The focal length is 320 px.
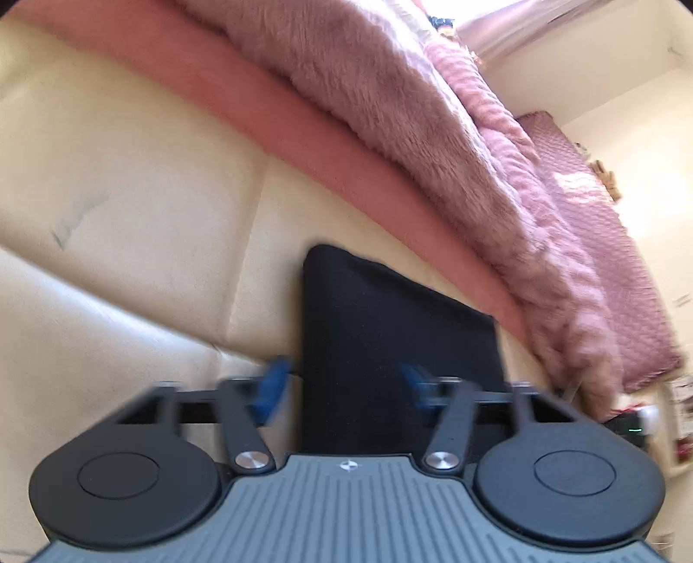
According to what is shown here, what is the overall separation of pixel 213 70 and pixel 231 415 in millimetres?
238

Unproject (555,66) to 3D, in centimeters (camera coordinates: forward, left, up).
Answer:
(138.3, -138.7, 143.2)

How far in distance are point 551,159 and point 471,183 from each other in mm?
1771

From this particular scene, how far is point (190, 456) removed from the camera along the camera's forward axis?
56 millimetres

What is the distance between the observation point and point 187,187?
0.153 metres

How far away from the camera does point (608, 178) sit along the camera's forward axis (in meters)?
1.371

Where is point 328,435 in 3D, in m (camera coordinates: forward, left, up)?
(0.139, 0.007, -0.071)

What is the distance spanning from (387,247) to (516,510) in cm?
24.8

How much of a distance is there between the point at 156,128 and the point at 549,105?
2.481m

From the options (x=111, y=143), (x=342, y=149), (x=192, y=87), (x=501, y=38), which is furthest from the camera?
(x=501, y=38)

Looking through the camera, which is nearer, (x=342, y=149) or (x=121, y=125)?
(x=121, y=125)

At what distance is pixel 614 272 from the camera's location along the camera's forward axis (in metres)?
1.077

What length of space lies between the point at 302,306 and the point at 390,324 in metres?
0.054

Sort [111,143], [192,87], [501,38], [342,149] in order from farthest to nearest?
[501,38], [342,149], [192,87], [111,143]

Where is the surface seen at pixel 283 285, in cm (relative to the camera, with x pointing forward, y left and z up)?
(17.6, 3.4, 0.0)

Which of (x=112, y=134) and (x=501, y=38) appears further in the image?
(x=501, y=38)

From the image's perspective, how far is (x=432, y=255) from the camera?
1.117 feet

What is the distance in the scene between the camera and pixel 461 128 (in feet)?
1.014

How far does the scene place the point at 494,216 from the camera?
1.285 ft

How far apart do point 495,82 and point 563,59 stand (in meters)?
0.544

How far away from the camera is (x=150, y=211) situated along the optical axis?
132 millimetres

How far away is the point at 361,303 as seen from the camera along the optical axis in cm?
18.0

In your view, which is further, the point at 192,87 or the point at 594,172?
the point at 594,172
